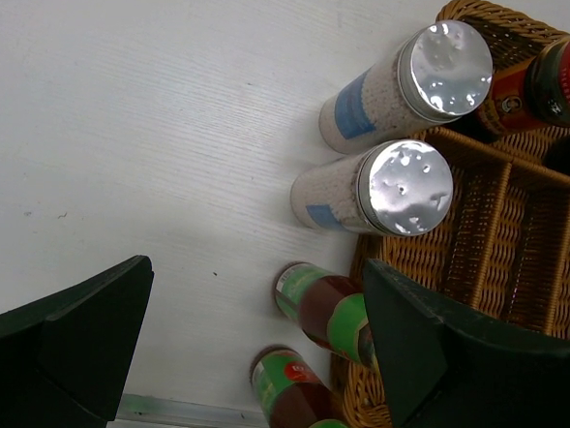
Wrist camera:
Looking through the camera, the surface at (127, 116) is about 31.9 centimeters away.
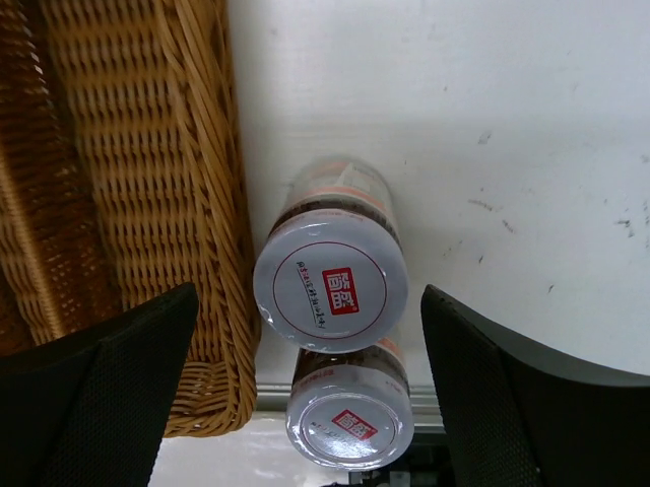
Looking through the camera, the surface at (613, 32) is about 19.1 centimeters away.
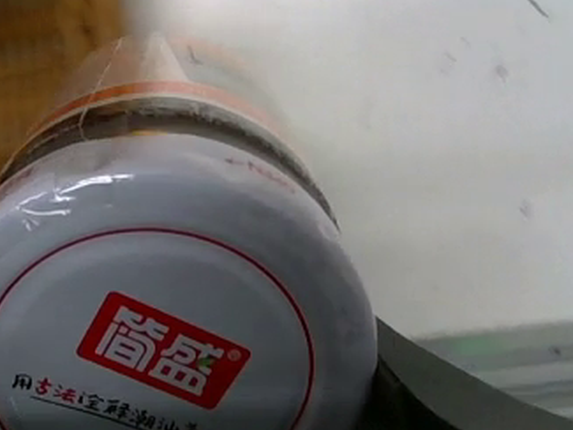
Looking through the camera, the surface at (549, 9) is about 26.8 centimeters away.
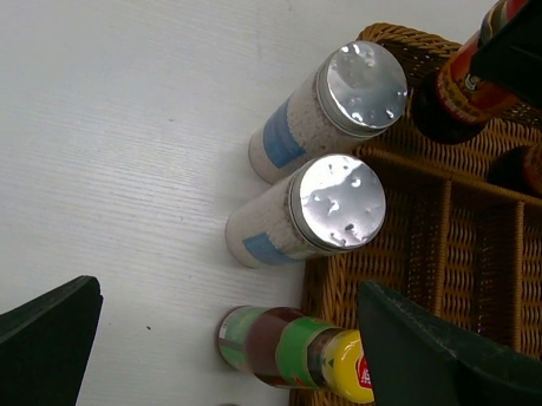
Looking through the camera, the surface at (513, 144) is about 52.5 centimeters away.
